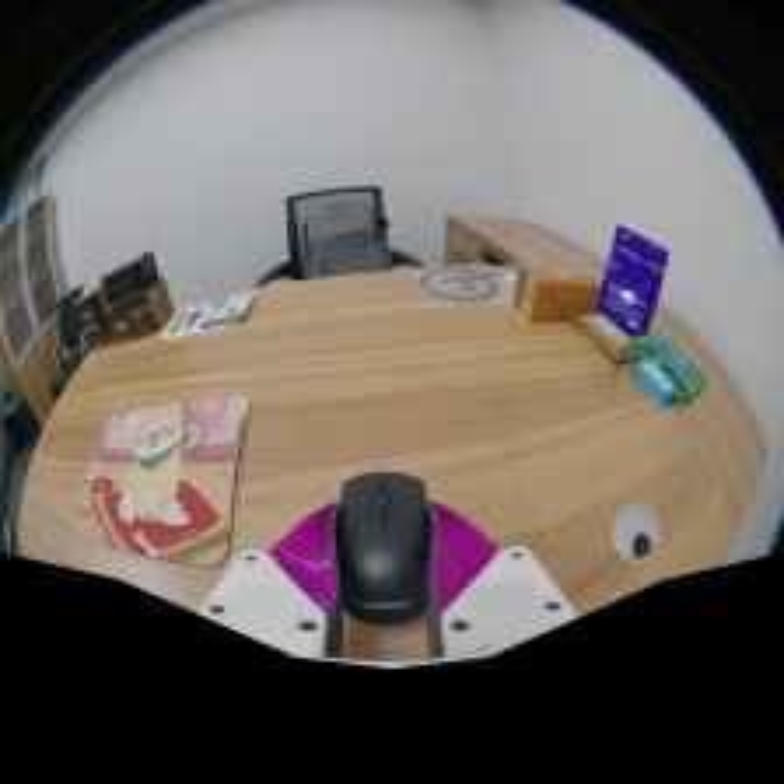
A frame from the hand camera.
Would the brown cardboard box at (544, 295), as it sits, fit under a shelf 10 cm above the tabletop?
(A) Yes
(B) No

A

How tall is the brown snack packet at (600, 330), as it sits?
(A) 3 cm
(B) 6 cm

A

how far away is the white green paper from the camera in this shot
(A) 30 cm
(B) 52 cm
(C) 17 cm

B

